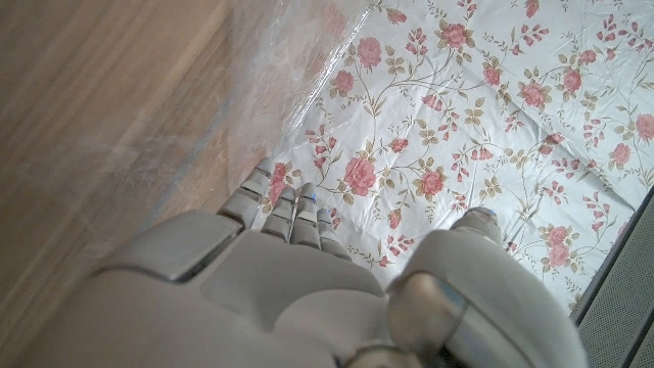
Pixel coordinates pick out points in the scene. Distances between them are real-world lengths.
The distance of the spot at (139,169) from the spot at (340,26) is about 40.2 centimetres.
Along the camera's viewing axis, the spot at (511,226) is 58.6 centimetres out.
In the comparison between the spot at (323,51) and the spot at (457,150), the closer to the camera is the spot at (323,51).
